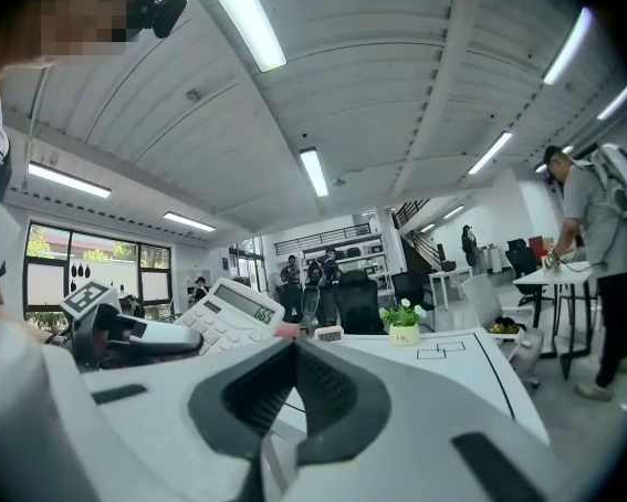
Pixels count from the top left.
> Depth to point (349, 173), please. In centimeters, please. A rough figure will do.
291
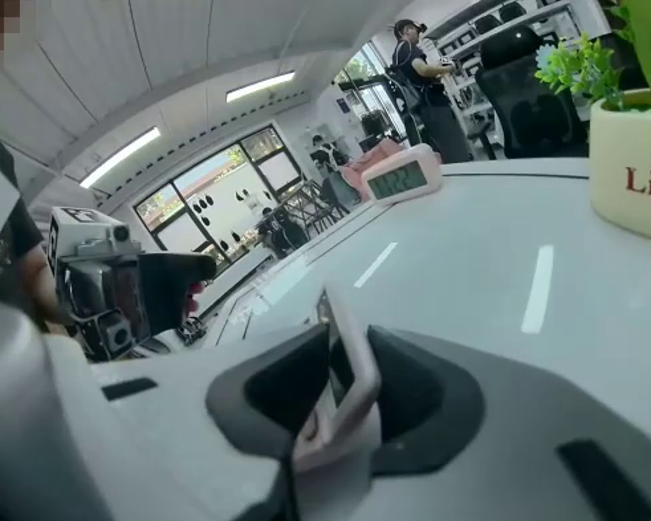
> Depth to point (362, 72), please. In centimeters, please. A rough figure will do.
328
